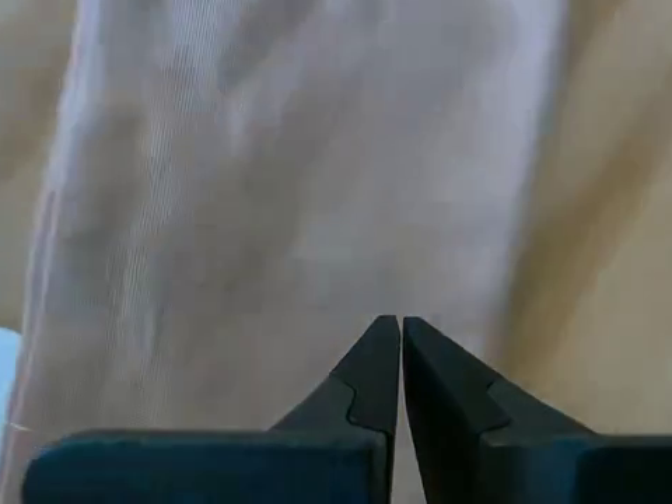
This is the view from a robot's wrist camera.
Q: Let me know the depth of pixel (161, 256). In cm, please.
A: It's 10.9 cm away.
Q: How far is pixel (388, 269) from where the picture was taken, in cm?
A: 12.2 cm.
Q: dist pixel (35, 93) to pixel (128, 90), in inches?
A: Just about 0.7 in.
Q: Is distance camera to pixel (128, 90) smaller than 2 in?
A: no
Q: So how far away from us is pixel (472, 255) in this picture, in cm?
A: Estimated at 12.7 cm.
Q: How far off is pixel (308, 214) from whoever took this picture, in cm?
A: 11.6 cm.
